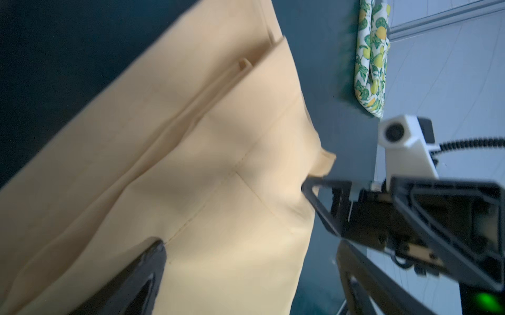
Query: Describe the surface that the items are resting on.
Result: The items are resting on a dark blue-grey surface.
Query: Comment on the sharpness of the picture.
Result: The picture is somewhat soft, with the nearest gripper parts at the bottom looking blurry.
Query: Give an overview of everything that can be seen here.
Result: A large piece of tan fabric with folds and seams lies across a dark surface, with a robot gripper at its right edge. A folded cloth with a yellow and green print on white is near the top. White panelling and part of a white and black robot arm with a coiled black cable are on the right.
Query: Horizontal alignment with the point at (218,163) requires moving which way, left or right? Answer in JSON.
Result: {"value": "left"}
Query: Please estimate how far the point at (218,163) lies ahead of the gripper tips along its pointing axis. Use inches. Answer in JSON.
Result: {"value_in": 1.8}
Query: Determine, in the wrist camera frame, whether the TCP must shift up or down to point straight at the point at (218,163). Answer in JSON.
Result: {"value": "up"}
